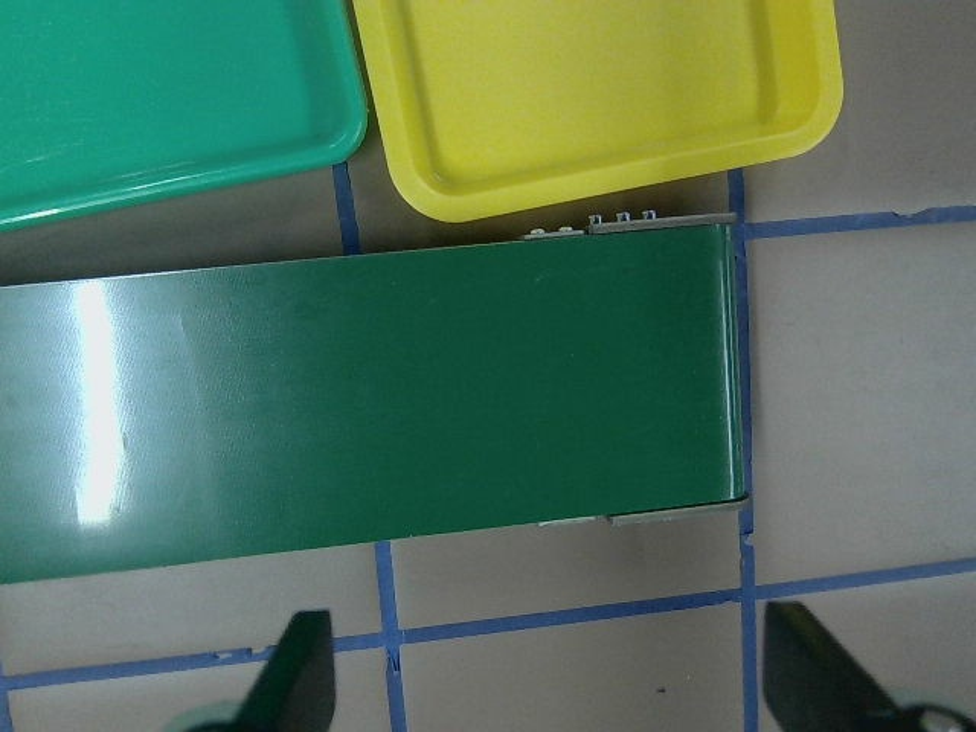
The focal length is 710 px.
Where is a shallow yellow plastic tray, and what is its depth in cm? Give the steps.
Position in the image: (595, 77)
Endpoints: (377, 111), (841, 111)
Apparent size = 841 - 377 = 464 px
True size ~ 26.1 cm
Distance from the camera = focal length * true size / apparent size = 710 * 26.1 / 464 = 39.9 cm
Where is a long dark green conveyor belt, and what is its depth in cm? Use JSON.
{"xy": [368, 410], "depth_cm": 36.5}
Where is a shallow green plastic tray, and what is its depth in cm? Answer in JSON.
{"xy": [151, 92], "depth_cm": 39.6}
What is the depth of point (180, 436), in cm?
35.9
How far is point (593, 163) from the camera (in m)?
0.41
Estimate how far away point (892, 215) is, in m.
0.45
